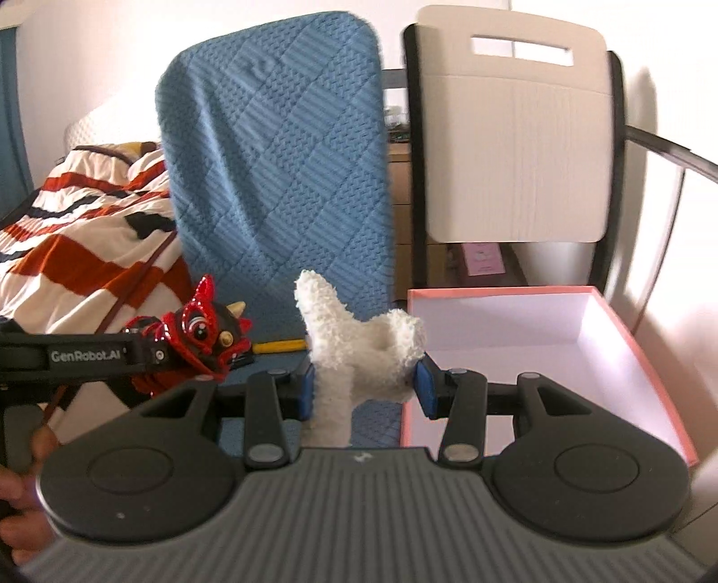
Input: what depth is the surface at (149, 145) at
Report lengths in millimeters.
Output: The depth is 1204 mm.
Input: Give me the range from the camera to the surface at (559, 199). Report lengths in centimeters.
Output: Depth: 41.8 cm.
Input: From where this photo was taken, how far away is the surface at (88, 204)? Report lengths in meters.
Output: Depth: 0.878 m.
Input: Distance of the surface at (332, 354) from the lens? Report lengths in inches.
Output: It's roughly 4.8 in from the lens.
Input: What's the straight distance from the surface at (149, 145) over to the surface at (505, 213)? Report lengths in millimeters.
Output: That's roughly 1503 mm.
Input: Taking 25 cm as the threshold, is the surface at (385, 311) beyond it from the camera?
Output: yes
